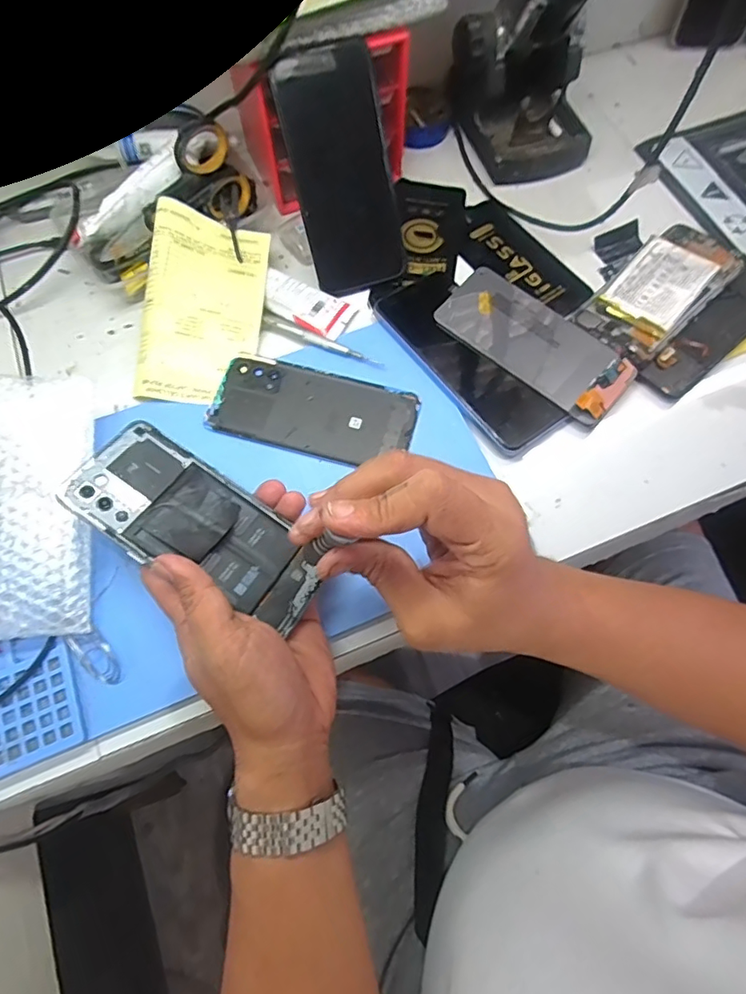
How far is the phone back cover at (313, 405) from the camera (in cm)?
40.6
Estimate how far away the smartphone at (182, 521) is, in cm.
32.1
